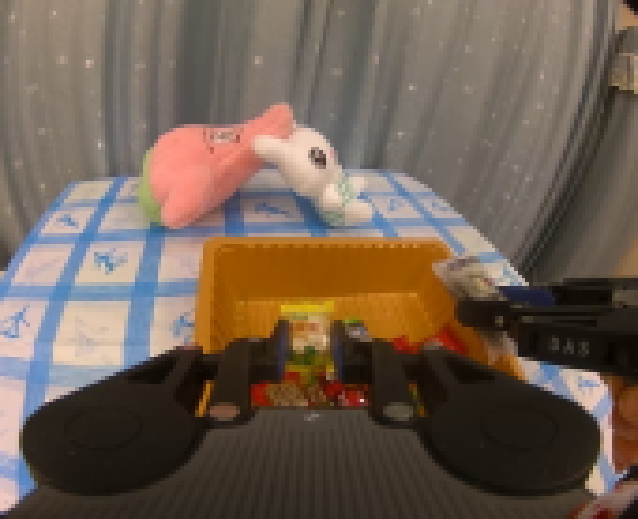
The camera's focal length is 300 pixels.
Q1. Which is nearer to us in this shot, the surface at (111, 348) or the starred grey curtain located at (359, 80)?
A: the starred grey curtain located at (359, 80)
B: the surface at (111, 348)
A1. B

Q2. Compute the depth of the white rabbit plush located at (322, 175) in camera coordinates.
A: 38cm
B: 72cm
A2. A

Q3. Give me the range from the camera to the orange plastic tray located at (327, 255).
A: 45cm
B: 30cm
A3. B

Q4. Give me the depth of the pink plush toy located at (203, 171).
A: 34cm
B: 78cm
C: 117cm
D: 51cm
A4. A

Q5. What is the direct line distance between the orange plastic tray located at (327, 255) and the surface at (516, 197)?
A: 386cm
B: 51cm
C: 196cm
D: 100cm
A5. D

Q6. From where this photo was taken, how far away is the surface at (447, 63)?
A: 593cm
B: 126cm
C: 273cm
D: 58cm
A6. D

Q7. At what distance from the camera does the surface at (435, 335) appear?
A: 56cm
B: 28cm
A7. B

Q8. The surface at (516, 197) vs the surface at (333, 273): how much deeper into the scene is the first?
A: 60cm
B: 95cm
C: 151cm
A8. A

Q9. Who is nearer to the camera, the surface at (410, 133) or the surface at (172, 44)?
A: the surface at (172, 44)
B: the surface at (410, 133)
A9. A

